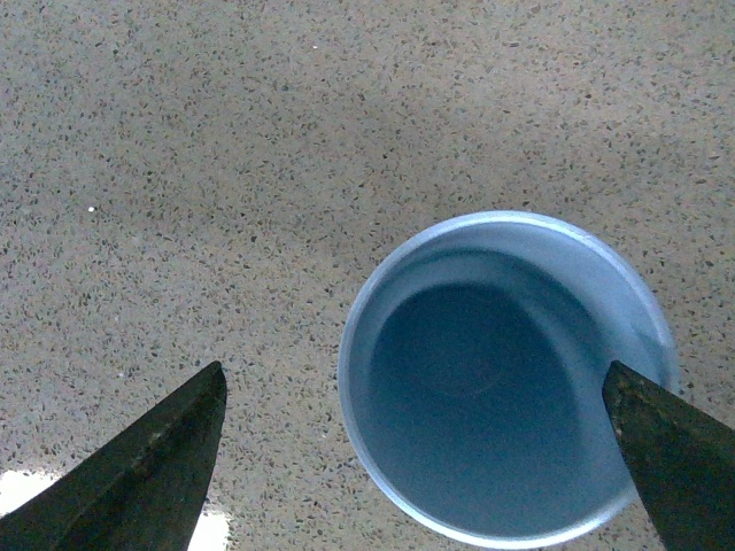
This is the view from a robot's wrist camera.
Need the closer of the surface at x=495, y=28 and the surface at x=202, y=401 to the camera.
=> the surface at x=202, y=401
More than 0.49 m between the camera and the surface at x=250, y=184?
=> no
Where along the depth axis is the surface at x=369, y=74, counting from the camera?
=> around 0.234 m
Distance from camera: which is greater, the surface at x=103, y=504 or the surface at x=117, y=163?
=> the surface at x=117, y=163
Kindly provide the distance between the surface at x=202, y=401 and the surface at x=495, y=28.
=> around 0.234 m
